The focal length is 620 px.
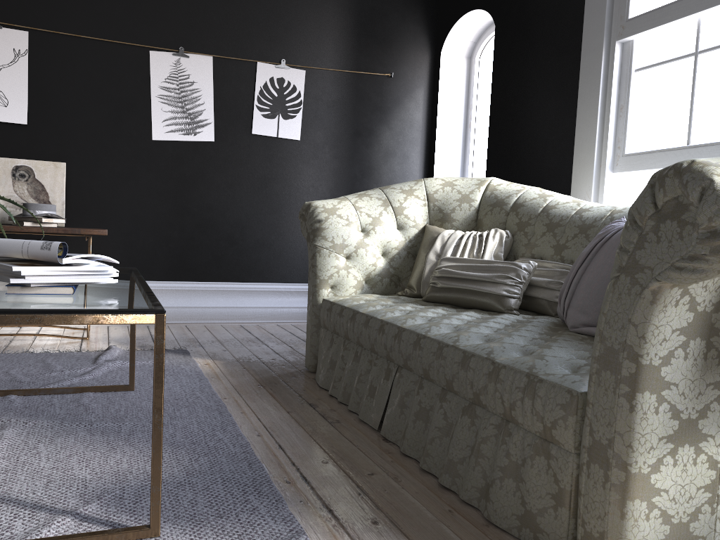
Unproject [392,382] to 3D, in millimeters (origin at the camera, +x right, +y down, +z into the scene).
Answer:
(130, 398, 2473)

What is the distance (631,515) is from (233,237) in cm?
412

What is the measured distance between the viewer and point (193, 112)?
4.83 metres

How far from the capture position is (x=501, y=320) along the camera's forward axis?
250cm

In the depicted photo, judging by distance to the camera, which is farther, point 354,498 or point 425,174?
point 425,174

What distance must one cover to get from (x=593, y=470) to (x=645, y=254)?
1.65 ft

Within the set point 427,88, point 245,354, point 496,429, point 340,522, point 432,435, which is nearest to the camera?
point 340,522

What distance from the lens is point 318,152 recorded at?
5.24m

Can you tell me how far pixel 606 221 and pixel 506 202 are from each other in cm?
67

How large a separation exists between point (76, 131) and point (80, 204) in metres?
0.53

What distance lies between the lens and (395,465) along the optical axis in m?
2.09

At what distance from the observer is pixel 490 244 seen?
3179 mm

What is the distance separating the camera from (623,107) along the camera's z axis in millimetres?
3463

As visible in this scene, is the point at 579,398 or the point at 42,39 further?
the point at 42,39

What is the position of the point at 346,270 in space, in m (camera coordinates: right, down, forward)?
(-0.07, -0.07, 3.39)

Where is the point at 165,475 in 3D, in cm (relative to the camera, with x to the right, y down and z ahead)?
(-59, 59, 189)

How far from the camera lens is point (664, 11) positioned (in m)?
3.15

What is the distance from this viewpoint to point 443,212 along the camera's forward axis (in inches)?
139

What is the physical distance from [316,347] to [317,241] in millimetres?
575

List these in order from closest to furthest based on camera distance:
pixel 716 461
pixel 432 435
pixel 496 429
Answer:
pixel 716 461 → pixel 496 429 → pixel 432 435

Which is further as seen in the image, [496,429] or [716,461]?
[496,429]

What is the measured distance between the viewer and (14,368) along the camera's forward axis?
3.15 metres

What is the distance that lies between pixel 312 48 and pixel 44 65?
2.02 m
